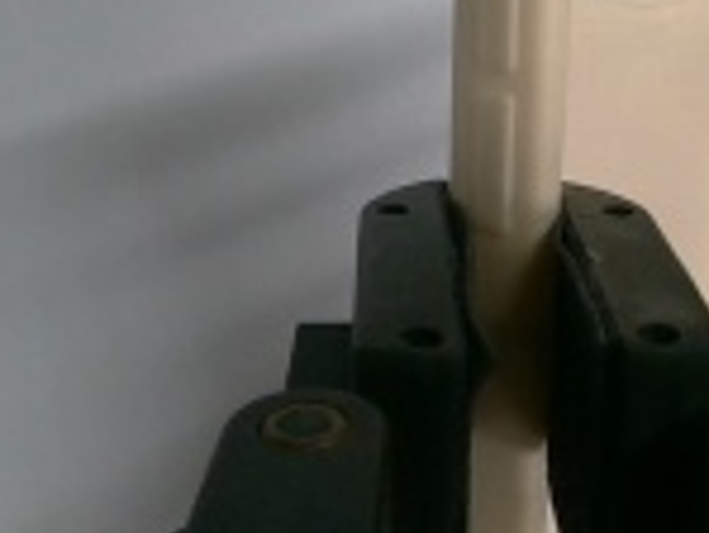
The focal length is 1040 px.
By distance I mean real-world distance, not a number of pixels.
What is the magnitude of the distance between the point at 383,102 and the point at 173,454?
0.273 ft

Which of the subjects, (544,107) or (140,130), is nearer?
(544,107)

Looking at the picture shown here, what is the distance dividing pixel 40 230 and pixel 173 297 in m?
0.03

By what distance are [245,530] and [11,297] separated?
0.12m

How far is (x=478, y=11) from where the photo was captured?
9.4 centimetres

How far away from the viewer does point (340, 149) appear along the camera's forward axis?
210mm

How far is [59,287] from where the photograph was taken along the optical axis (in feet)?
0.58

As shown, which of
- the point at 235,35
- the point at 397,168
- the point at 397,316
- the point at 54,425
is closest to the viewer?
the point at 397,316

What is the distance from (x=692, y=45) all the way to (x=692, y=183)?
28 millimetres

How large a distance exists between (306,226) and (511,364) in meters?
0.11

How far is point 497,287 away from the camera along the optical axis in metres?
0.10

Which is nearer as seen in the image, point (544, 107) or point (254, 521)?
point (254, 521)

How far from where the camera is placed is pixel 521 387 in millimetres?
100

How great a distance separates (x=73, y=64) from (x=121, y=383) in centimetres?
5.5

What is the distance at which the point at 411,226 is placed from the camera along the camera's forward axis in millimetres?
101

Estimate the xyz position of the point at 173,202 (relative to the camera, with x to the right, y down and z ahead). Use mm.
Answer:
(-32, -12, 189)

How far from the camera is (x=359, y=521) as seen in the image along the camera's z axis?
0.06 metres

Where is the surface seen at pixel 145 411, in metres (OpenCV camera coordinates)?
(-0.036, 0.025, 0.184)

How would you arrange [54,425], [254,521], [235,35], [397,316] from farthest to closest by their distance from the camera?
[235,35] > [54,425] > [397,316] > [254,521]

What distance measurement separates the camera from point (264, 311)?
7.82 inches

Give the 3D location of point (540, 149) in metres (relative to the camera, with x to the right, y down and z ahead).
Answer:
(0.017, -0.011, 0.095)

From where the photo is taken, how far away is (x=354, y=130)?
0.695 feet
